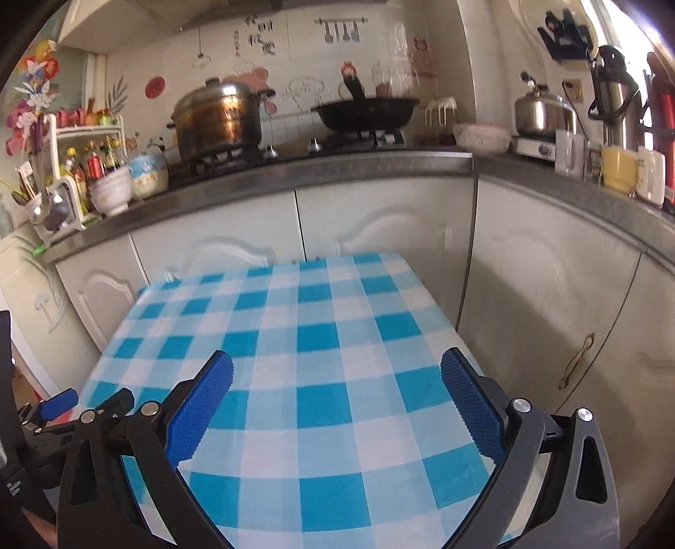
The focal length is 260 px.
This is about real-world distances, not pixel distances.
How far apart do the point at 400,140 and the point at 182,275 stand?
2.288ft

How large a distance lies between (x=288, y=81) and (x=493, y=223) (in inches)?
33.86

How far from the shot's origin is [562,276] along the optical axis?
310mm

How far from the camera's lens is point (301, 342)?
1.113ft

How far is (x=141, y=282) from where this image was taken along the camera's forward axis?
518 mm

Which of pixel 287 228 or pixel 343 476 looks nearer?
pixel 343 476

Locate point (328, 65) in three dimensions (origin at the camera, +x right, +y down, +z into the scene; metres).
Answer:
(-0.042, -0.815, 0.742)

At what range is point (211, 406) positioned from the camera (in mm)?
87

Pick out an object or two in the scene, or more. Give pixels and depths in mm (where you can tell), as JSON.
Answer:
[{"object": "grey counter", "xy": [321, 169], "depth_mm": 448}, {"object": "black wok", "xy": [367, 112], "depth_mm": 550}, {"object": "steel pot", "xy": [220, 118], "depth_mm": 509}, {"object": "kettle", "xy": [544, 114]}]

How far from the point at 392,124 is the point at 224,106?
443 millimetres

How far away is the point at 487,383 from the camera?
8.1cm

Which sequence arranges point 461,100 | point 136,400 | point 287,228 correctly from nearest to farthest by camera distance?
point 136,400 < point 287,228 < point 461,100

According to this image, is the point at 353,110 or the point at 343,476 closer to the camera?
the point at 343,476

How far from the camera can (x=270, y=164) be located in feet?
1.45

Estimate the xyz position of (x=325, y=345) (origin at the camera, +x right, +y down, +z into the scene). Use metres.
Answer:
(-0.019, 0.086, 0.333)

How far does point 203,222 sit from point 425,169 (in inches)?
18.51

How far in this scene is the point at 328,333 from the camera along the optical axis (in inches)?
13.85

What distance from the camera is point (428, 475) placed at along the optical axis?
170 mm
